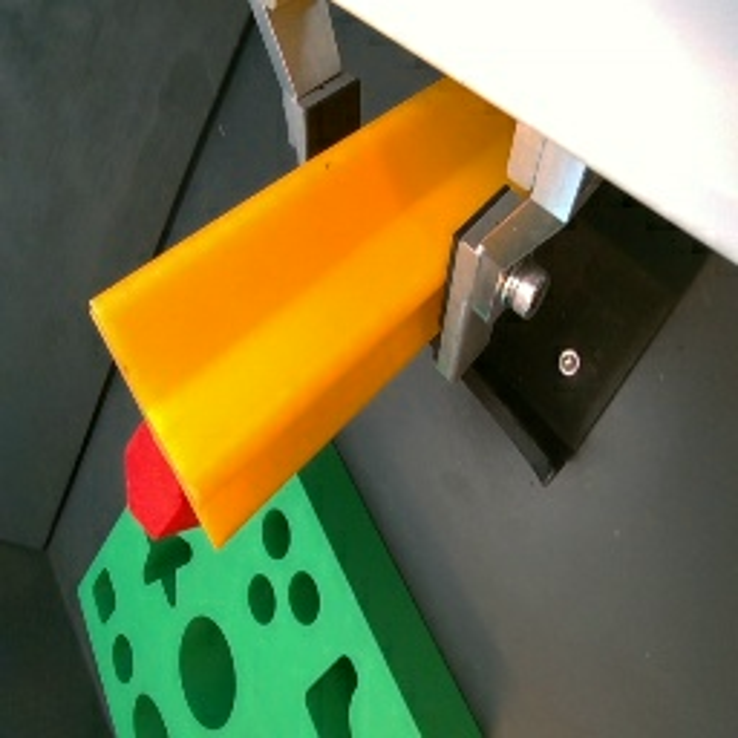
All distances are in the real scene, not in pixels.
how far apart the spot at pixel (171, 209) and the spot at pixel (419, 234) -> Around 33.0 centimeters, point to point.
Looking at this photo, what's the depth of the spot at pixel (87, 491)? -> Around 44.9 centimeters.
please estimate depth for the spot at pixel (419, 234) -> Approximately 13.2 centimeters.
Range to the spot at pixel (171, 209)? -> Roughly 39.5 centimeters from the viewpoint.
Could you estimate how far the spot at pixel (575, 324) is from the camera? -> 22.3 centimeters from the camera.
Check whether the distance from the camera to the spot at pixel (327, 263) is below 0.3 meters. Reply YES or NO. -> YES.
